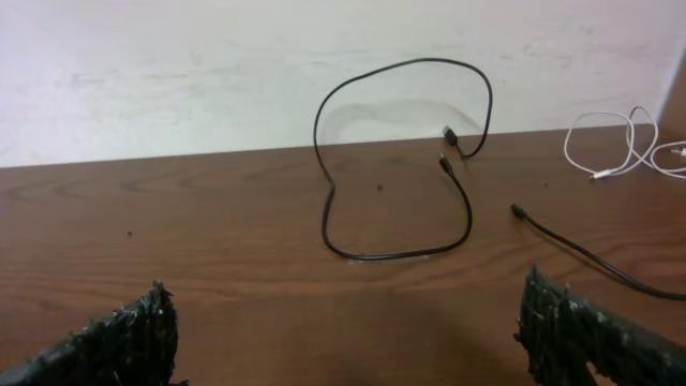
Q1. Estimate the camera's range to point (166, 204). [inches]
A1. 19.0 inches.

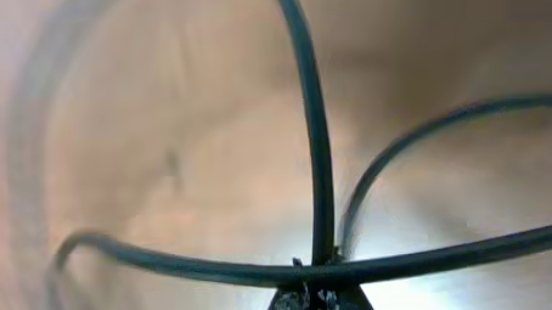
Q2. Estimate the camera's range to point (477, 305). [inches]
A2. 7.1 inches.

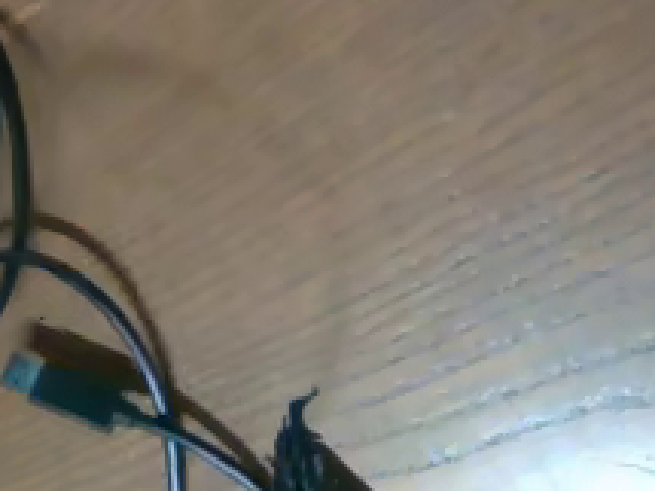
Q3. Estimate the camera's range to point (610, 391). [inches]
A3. 10.1 inches.

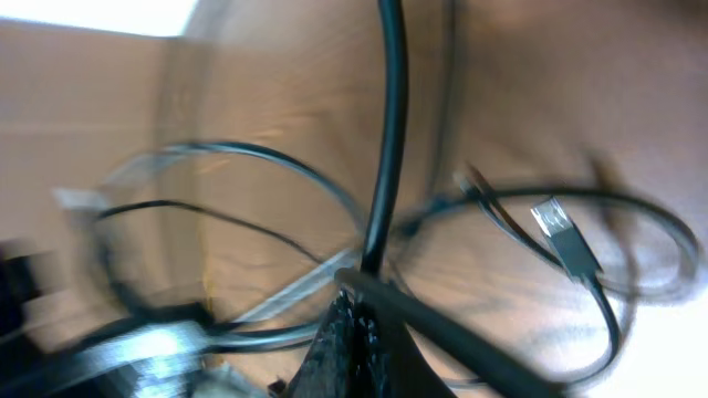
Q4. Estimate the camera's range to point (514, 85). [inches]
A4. 8.7 inches.

